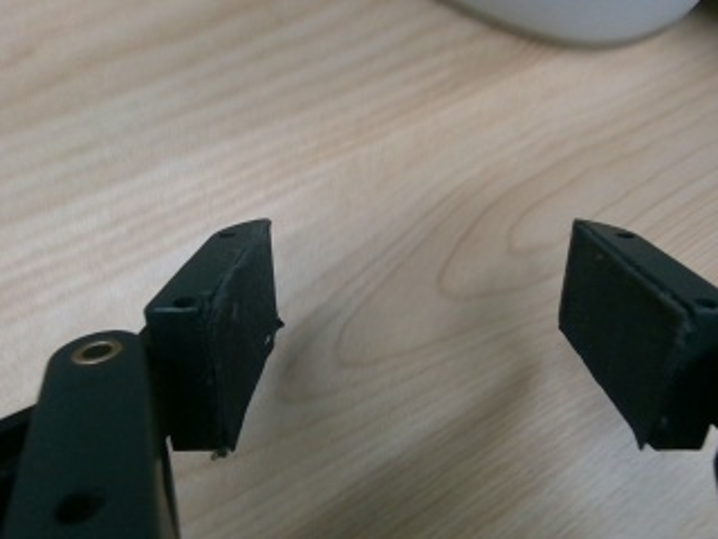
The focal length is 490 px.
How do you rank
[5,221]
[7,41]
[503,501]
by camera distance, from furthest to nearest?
1. [7,41]
2. [5,221]
3. [503,501]

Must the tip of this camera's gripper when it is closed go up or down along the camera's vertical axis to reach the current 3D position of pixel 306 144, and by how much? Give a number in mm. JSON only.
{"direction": "up", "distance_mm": 37}

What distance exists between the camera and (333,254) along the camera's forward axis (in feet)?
0.405

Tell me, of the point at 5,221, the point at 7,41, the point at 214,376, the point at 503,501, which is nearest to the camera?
the point at 214,376

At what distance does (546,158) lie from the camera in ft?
0.442

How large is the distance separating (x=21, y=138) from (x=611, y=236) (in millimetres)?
152

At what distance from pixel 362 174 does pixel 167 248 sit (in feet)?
0.177

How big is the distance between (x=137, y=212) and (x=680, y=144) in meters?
0.153

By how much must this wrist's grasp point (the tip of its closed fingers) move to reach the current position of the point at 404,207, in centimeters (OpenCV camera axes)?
(-0.4, -1.8, 1.8)

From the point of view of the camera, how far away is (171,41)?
0.504ft

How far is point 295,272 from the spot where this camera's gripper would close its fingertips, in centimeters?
3.4

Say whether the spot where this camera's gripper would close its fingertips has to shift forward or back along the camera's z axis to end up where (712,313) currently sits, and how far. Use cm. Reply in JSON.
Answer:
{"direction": "back", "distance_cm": 4.7}

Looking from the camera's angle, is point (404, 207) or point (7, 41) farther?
point (7, 41)

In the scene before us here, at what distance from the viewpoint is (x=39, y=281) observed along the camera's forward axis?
121 millimetres

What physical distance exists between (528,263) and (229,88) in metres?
0.099

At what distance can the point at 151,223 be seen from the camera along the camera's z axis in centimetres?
12.8

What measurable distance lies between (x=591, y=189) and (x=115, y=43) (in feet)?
0.486

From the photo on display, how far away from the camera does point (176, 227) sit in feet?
0.417

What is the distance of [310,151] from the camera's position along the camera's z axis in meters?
0.136

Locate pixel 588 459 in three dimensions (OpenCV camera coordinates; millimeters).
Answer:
(50, 41, 103)

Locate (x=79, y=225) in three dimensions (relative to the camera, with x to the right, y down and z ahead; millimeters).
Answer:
(-71, -11, 128)

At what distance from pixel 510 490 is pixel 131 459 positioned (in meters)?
0.078

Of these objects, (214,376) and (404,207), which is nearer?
(214,376)

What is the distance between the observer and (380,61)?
150mm

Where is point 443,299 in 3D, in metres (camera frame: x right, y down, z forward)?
(0.021, 0.007, 0.118)

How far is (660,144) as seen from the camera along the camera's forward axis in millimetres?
136
